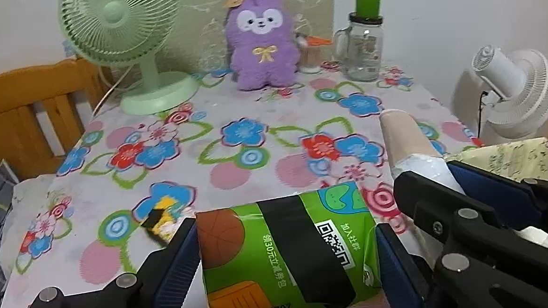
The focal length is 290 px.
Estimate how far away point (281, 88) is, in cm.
56.8
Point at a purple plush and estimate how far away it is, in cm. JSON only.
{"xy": [259, 26], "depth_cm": 53.6}
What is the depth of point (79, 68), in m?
0.550
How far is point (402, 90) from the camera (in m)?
0.564
